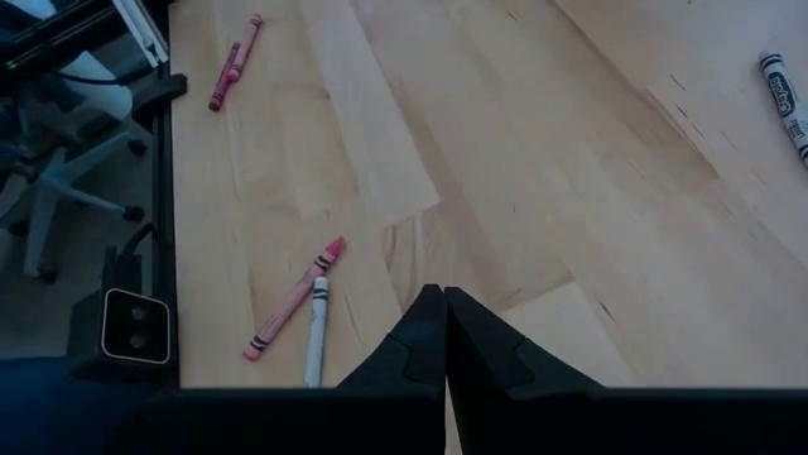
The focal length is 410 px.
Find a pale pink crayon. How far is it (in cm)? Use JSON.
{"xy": [265, 335], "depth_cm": 24.9}
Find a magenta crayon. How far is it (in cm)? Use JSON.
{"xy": [250, 33], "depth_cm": 39.9}
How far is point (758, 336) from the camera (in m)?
0.181
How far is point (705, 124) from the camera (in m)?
0.231
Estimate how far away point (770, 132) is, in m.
0.218
